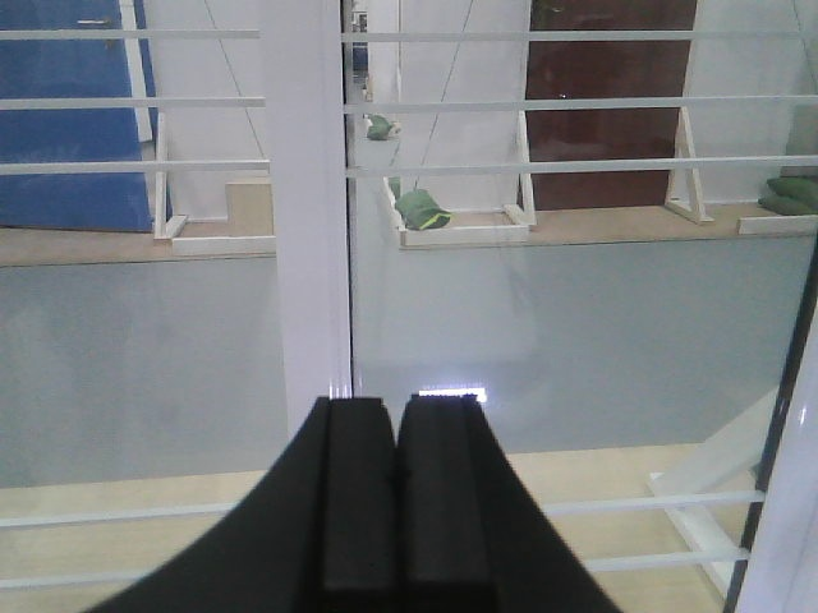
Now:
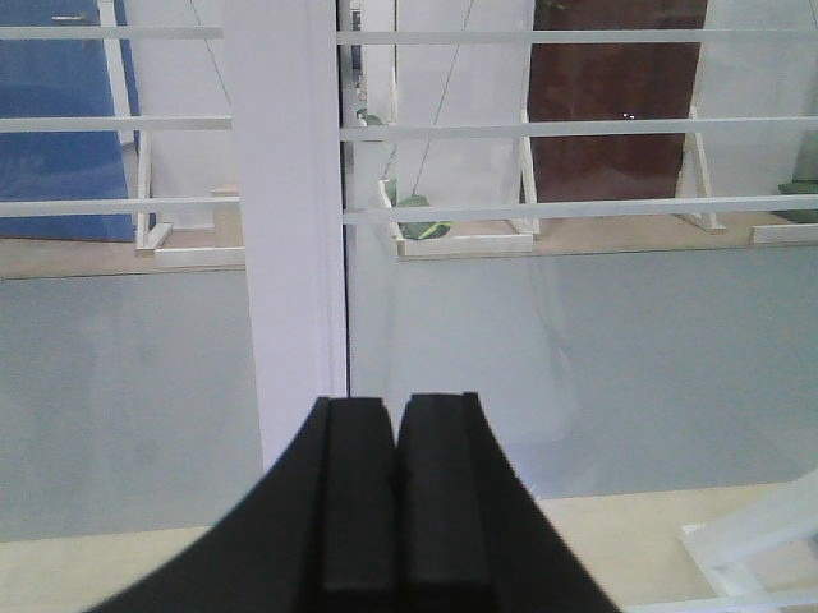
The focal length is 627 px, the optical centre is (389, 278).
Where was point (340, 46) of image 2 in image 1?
[344, 43]
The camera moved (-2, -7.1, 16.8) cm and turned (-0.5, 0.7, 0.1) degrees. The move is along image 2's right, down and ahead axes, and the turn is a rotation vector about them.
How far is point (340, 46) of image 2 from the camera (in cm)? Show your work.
Match in image 1: (344, 43)
Lens distortion: small
Corrected for the turn = (344, 43) rotated by (0.5, -0.7, -0.1) degrees = (336, 37)
Parallax in y = 37 - 46 = -9 px, too small to triangulate
Depth by eye ≈ 45.0 cm
